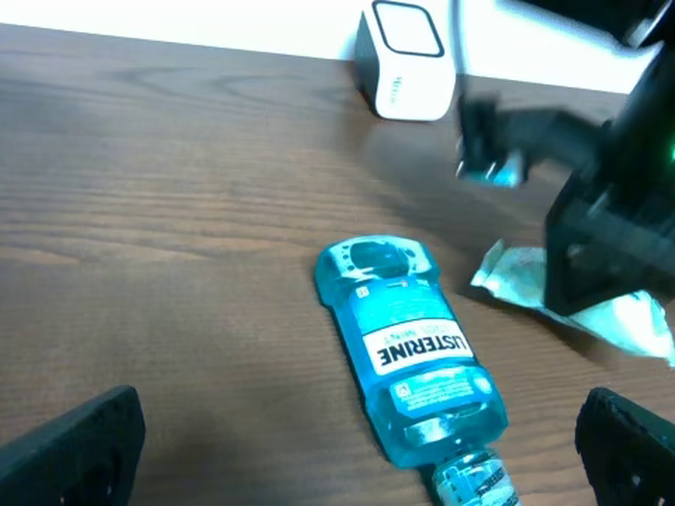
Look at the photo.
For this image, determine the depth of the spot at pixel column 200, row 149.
About 38.8 cm.
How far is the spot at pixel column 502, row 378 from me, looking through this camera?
About 27.5 cm.
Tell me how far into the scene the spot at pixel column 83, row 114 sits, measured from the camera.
About 39.4 cm.
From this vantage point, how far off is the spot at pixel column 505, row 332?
About 30.1 cm.
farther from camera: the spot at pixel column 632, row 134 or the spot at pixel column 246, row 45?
The spot at pixel column 246, row 45.
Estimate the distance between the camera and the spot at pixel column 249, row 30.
About 54.1 cm.
